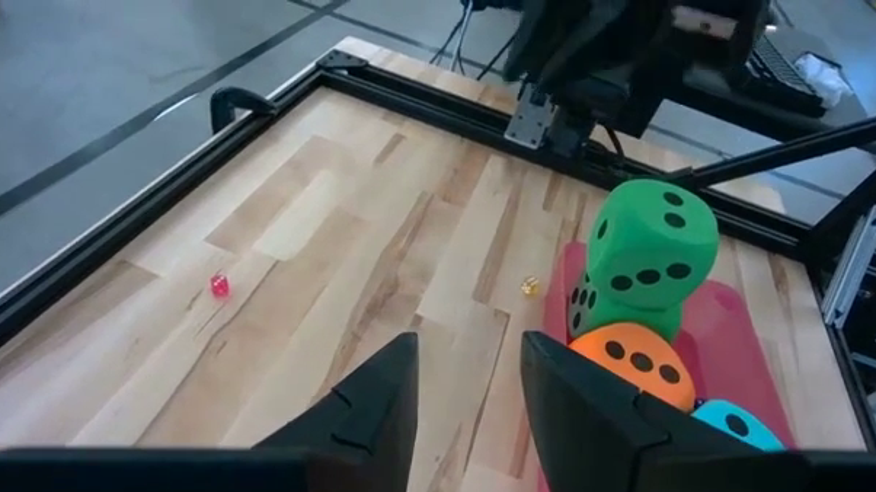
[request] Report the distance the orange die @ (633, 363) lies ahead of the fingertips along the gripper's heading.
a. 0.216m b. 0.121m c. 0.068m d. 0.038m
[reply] a. 0.216m
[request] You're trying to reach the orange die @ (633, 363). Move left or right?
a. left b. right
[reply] b. right
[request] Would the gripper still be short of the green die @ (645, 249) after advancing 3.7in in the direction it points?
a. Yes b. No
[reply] a. Yes
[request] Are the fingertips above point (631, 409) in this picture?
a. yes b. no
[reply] a. yes
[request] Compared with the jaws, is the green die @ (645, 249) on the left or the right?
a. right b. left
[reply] a. right
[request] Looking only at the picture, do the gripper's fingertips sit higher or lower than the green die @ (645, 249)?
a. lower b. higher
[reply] a. lower
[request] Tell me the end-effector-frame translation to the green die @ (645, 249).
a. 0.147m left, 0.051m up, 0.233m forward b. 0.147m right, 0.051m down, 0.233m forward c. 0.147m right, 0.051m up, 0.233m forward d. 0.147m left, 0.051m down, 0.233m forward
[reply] b. 0.147m right, 0.051m down, 0.233m forward
